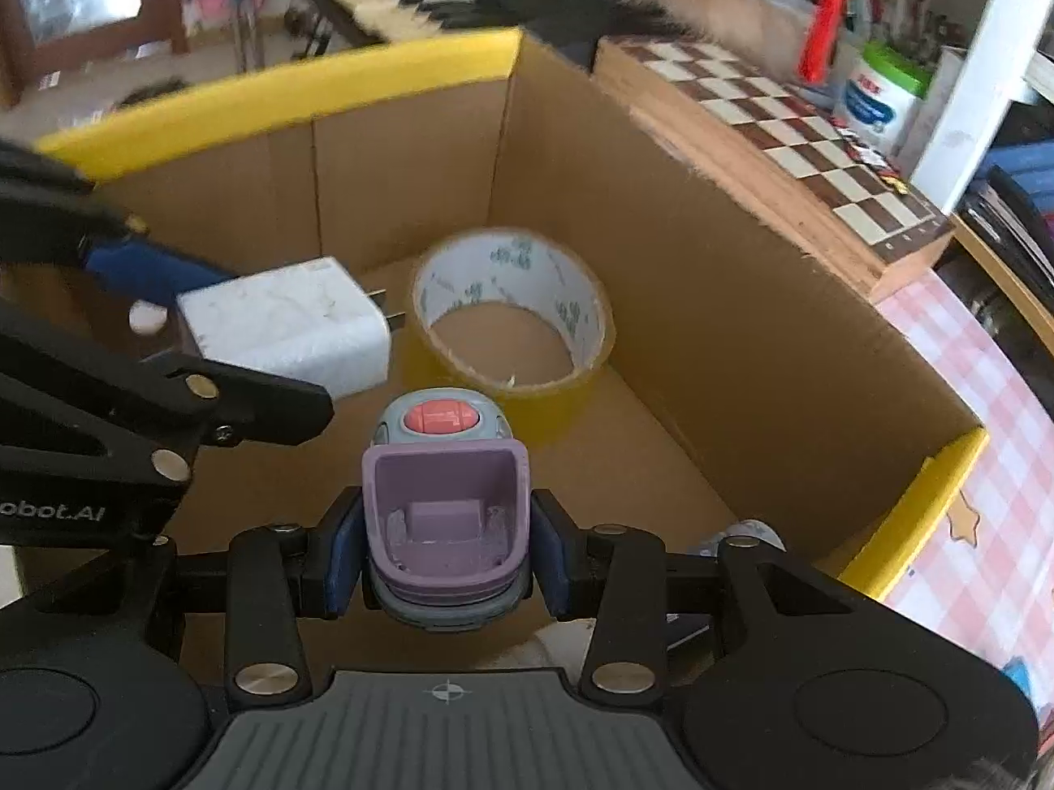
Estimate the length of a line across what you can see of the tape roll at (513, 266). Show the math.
Physical size ≈ 8.1 cm
Edge pixels: (413, 272), (596, 374)
Size in pixels = √((596 - 413)² + (374 - 272)²) = 210 px
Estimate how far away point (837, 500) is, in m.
0.167
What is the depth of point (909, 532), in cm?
10.0
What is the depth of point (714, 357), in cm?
20.6
